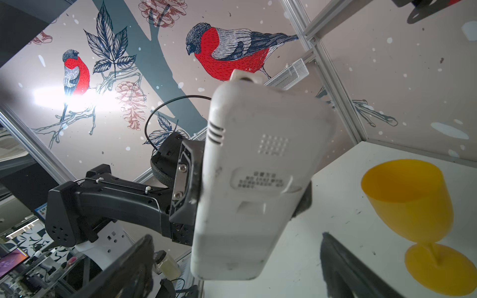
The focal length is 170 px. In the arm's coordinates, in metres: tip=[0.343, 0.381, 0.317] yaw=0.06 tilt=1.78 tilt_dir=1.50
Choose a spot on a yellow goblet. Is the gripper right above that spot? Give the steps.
Yellow goblet: at (405, 188)
Going straight down, the gripper lands at: (235, 242)
Error right in the picture ~ 0.194 m
Error up in the picture ~ 0.147 m
Picture right, in the arm's axes = (cos(yaw), sin(yaw)) = (cos(0.06), sin(0.06)) = (0.998, 0.060)
Picture up, in the arm's axes = (-sin(yaw), cos(yaw)) = (-0.060, 0.998)
Move = error right * picture right + error up * picture up = 0.194 * (0.998, 0.060) + 0.147 * (-0.060, 0.998) = (0.185, 0.158) m
Target = tip + move = (0.343, 0.381) + (0.185, 0.158) = (0.528, 0.539) m
Distance to move = sqrt(0.185**2 + 0.158**2) = 0.243 m
Lined up (within 0.02 m)? 0.243 >= 0.02, so no
